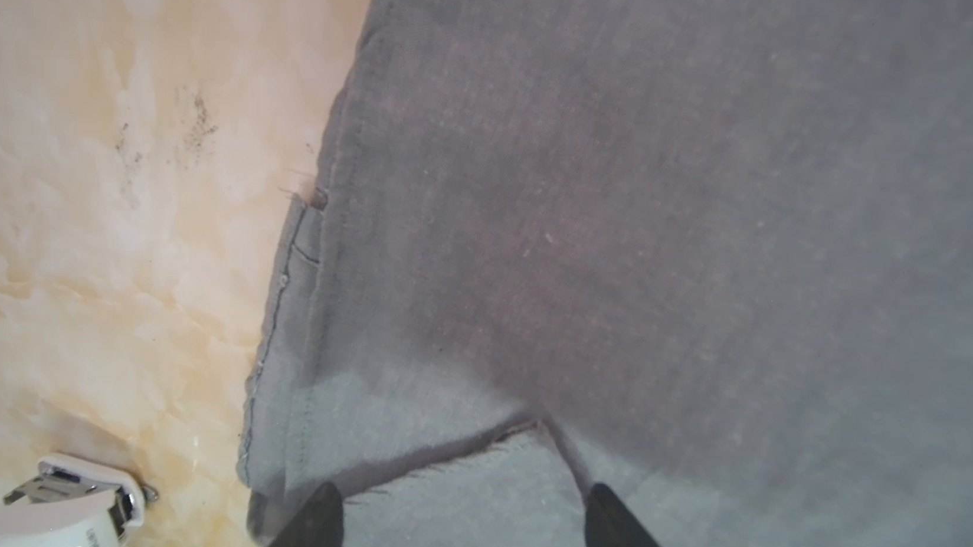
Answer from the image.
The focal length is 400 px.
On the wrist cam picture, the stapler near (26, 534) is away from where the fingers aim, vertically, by 5.6 centimeters down.
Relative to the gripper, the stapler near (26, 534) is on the left.
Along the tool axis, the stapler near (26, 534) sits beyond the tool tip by 3.2 centimeters.
